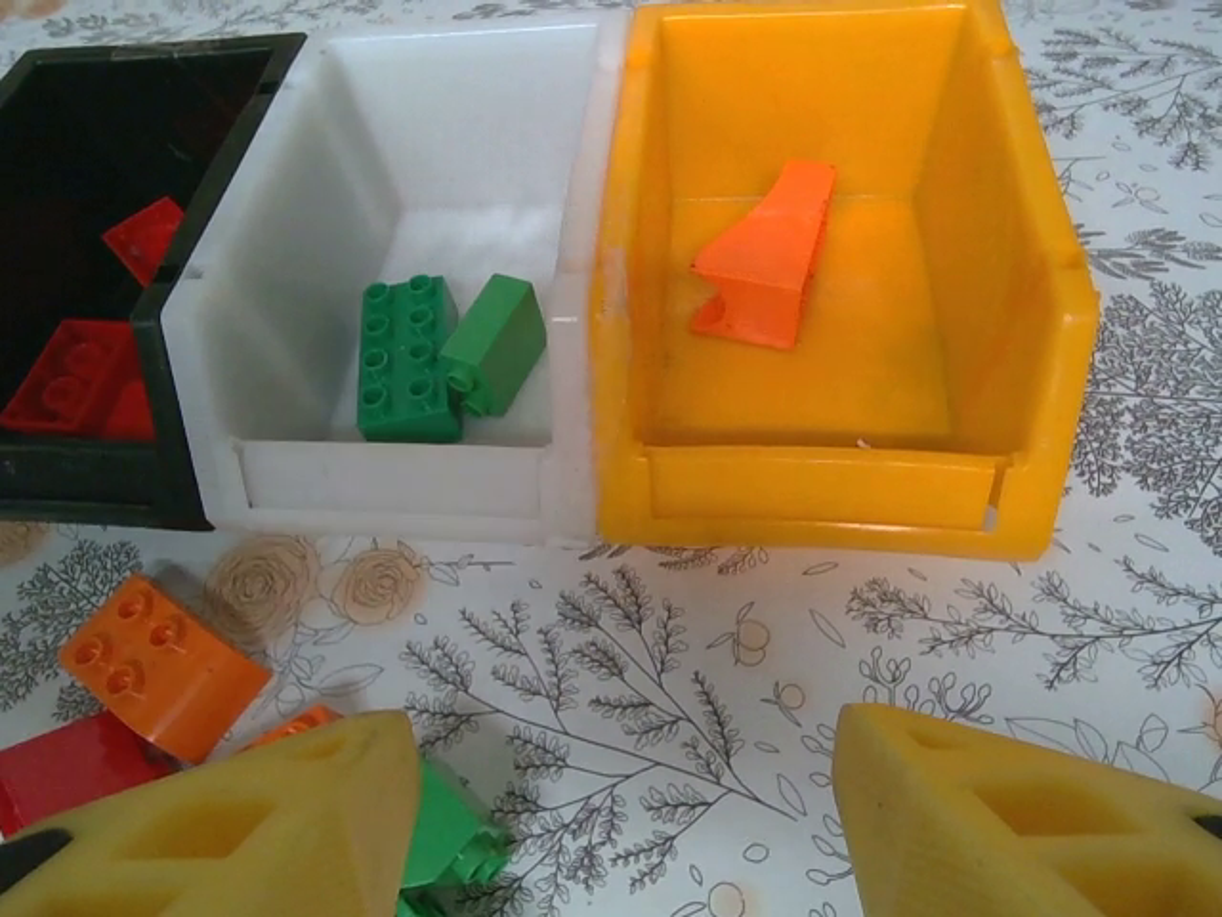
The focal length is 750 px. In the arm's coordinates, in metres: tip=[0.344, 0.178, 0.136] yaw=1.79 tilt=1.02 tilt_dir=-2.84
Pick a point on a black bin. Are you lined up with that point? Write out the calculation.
Black bin: at (115, 125)
Going straight down, the gripper lands at: (685, 844)
Error right in the picture ≈ -0.215 m
Error up in the picture ≈ 0.264 m
Picture right, in the arm's axes = (cos(yaw), sin(yaw)) = (cos(1.79), sin(1.79)) = (-0.217, 0.976)
Picture up, in the arm's axes = (-sin(yaw), cos(yaw)) = (-0.976, -0.217)
Move = error right × picture right + error up × picture up = -0.215 × (-0.217, 0.976) + 0.264 × (-0.976, -0.217) = (-0.211, -0.267) m
Target = tip + move = (0.344, 0.178) + (-0.211, -0.267) = (0.133, -0.089) m
Distance to move = √((-0.211)² + (-0.267)²) = 0.340 m
Lined up (within 0.02 m)? 0.340 ≥ 0.02, so no
